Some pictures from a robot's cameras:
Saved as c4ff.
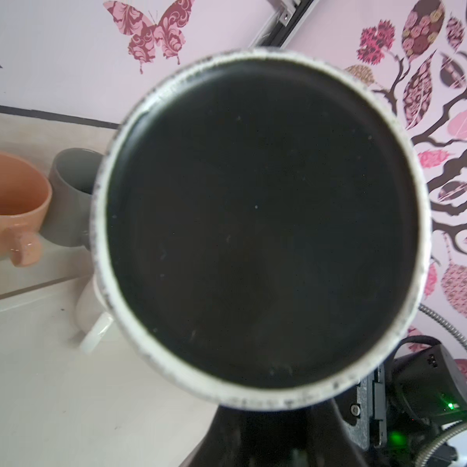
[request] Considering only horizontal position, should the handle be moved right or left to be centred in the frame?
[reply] Right
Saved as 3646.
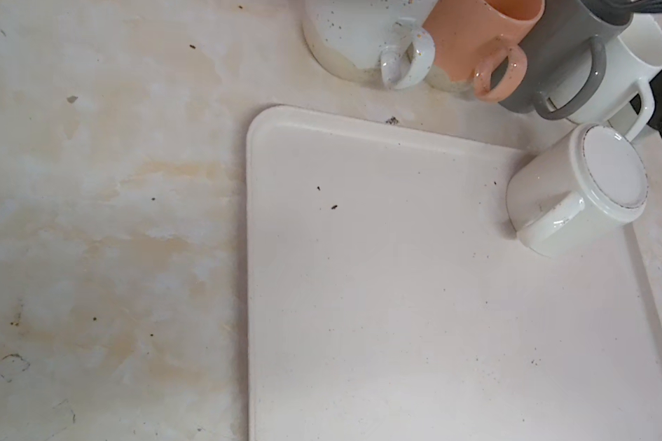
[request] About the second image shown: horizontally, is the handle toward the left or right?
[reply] Right
